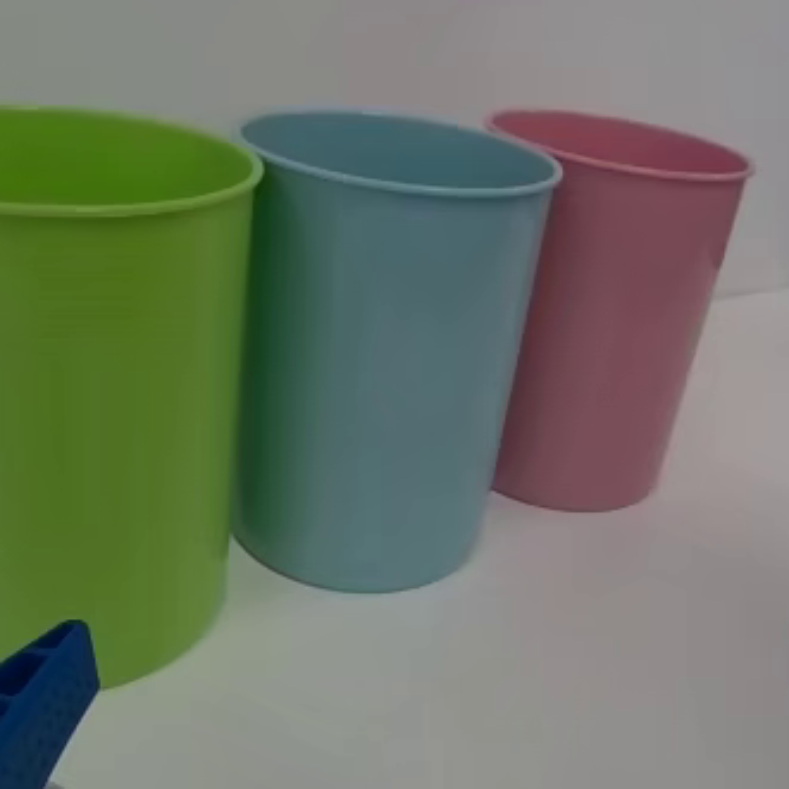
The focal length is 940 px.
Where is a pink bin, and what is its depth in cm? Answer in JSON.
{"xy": [635, 246], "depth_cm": 51.7}
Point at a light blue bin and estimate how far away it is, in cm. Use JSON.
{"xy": [387, 306], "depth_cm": 41.7}
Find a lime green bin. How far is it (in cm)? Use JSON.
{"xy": [63, 349], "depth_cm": 32.9}
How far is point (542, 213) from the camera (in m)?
0.440
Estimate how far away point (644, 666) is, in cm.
47.0
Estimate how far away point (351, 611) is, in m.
0.480
